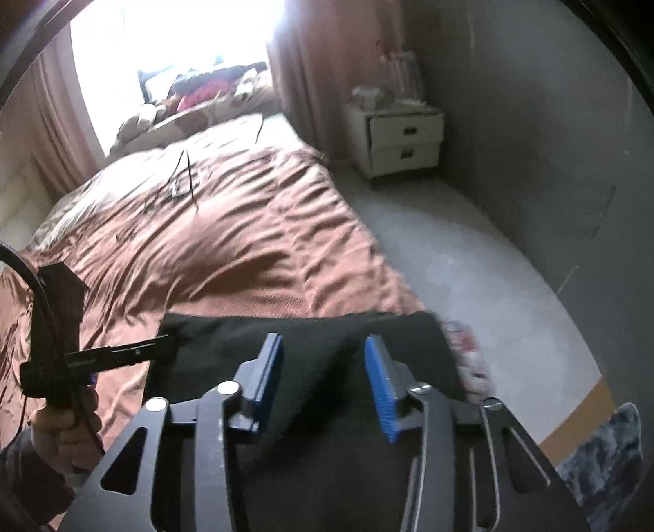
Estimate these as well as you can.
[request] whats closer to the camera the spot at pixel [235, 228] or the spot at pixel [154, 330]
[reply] The closer one is the spot at pixel [154, 330].
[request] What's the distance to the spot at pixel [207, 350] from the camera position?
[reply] It's roughly 195 mm from the lens.
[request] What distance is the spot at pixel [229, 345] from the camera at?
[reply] Somewhere near 195 mm.
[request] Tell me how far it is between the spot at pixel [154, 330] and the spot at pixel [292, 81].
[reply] roughly 1081 mm
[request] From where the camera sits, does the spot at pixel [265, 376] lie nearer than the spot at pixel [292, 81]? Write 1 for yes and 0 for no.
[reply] 1
